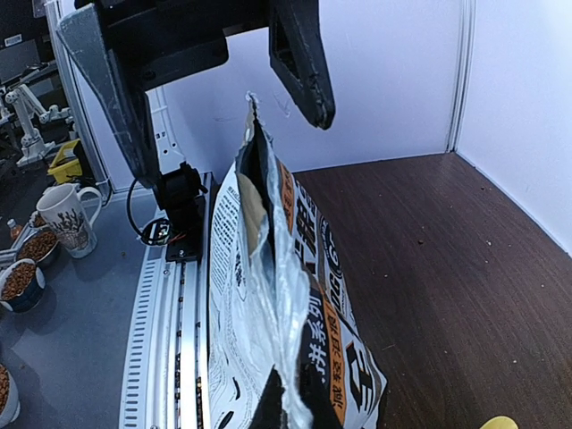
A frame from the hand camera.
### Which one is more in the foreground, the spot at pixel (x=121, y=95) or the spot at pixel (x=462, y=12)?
The spot at pixel (x=121, y=95).

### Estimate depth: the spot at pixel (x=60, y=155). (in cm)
About 85.3 centimeters.

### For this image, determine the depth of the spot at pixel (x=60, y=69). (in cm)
About 50.4 centimeters.

